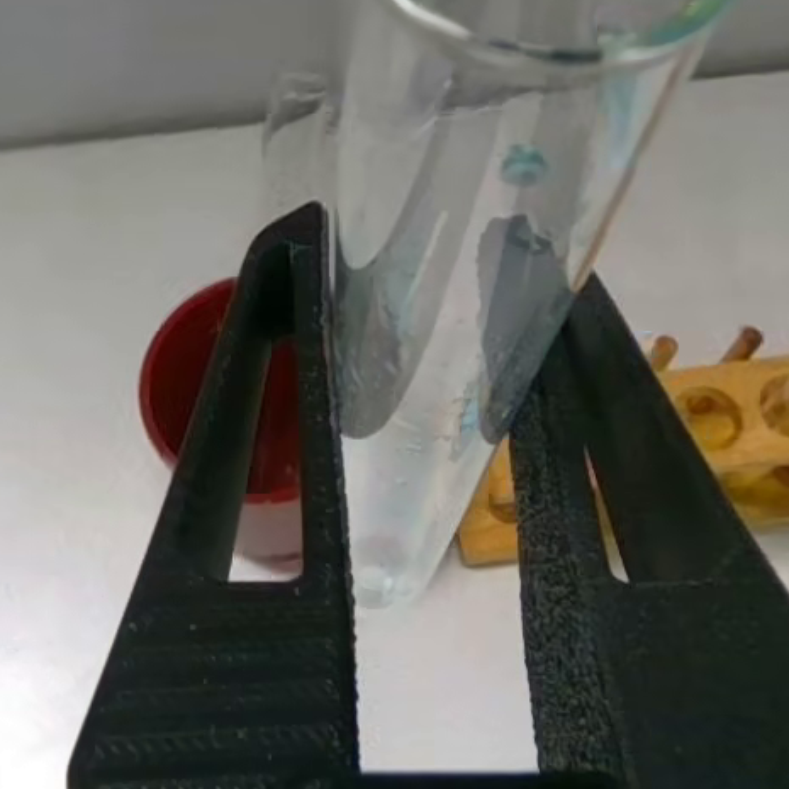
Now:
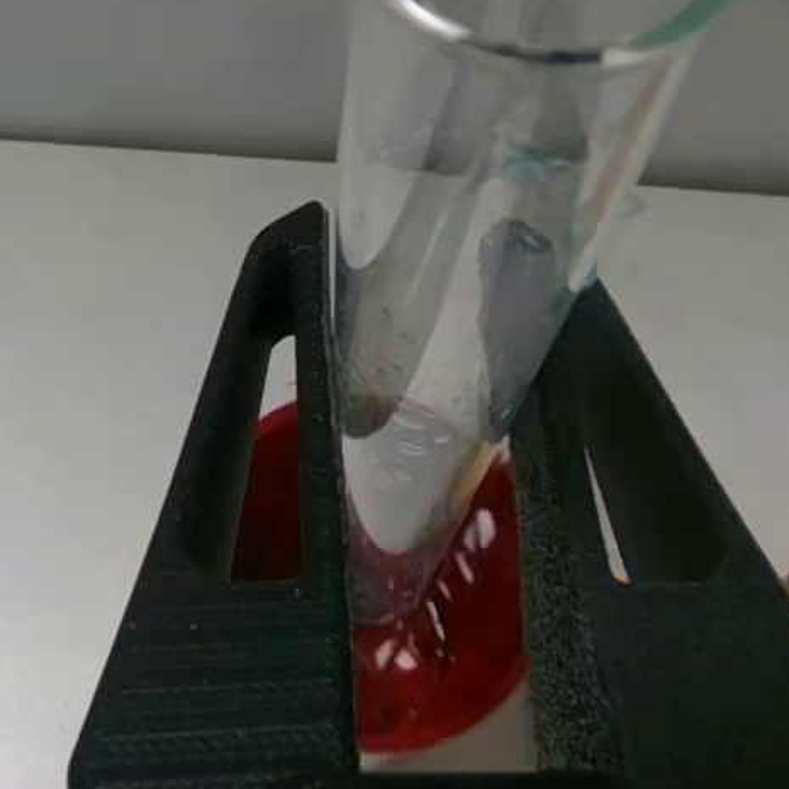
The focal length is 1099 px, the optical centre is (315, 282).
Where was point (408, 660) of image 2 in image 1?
hidden
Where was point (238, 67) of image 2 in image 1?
[147, 66]
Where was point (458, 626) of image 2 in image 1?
hidden
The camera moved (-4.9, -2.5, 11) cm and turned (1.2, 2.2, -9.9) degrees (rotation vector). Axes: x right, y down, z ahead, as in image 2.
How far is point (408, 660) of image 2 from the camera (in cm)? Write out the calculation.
In image 1: hidden, so can't triangulate
Depth: about 28.1 cm
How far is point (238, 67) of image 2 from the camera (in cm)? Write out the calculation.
In image 1: (147, 66)
Lens distortion: small
With the camera's turn undone = (147, 66) rotated by (-1.2, -2.2, 9.9) degrees = (142, 59)
Disparity in x = 142 - 238 = -96 px
Pixels from centre = 142 - 315 = -173 px
Depth = (focal length * move right - pixels from centre * move ahead) / disparity = (1099 * (-4.9) - (-173) * 11) / (-96) = (-5385.1 - (-1903)) / (-96) = -3482.1 / (-96) = 36.3 cm
